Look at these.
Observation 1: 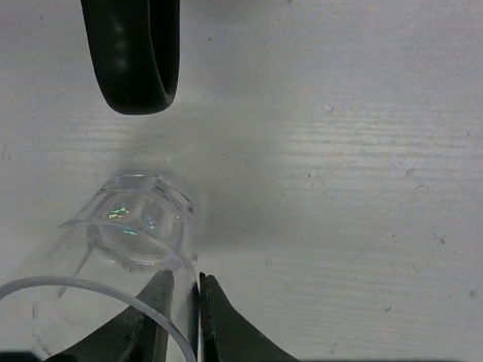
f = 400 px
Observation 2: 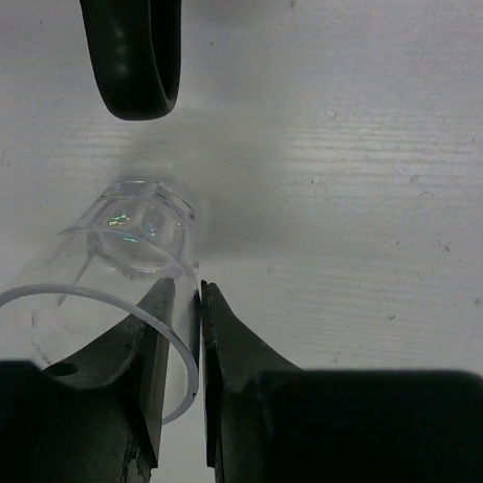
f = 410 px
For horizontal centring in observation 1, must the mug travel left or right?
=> Right
